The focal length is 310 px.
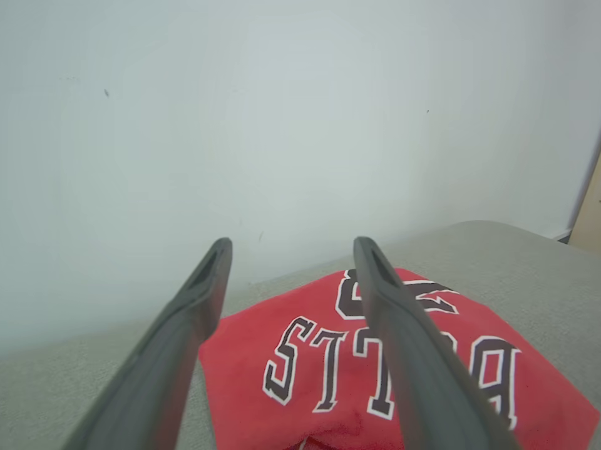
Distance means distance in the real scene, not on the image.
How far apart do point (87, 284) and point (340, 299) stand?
41.2 centimetres

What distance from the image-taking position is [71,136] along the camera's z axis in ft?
1.264

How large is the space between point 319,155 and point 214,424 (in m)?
0.456

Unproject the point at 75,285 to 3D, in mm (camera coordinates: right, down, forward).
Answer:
(-343, 93, 435)

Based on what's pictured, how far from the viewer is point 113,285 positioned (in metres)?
0.461

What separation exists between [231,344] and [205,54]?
0.399m

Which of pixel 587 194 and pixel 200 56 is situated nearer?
pixel 200 56

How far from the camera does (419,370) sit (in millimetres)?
63

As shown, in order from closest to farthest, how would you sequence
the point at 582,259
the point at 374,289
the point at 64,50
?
the point at 374,289 → the point at 64,50 → the point at 582,259

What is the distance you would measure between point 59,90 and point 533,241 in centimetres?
77.0

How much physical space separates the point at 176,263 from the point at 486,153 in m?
0.759

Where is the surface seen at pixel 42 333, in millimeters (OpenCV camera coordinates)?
(-398, 167, 429)

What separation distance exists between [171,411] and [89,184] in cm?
45.2

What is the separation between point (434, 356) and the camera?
0.209 feet

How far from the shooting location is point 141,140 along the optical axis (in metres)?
0.425

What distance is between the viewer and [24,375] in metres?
0.264

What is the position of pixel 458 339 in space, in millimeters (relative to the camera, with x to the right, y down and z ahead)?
(101, 74, 191)

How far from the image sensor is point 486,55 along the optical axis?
2.176ft

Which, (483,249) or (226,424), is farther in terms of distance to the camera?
(483,249)

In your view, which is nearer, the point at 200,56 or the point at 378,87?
the point at 200,56

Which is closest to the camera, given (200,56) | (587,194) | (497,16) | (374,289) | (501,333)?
(374,289)

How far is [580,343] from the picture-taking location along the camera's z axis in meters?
0.303

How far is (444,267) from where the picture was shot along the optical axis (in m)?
0.451
